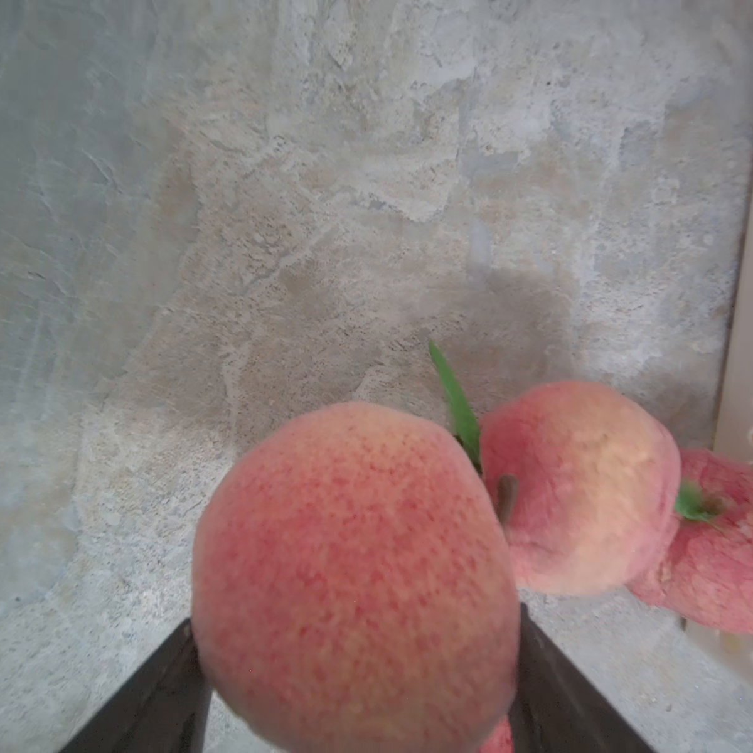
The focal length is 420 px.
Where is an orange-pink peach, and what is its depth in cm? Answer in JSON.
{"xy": [356, 618], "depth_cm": 6.8}
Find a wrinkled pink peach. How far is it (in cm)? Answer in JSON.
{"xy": [736, 573], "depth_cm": 14.8}
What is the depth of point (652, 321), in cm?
18.5
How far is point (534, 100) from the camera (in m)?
0.16
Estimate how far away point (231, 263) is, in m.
0.15
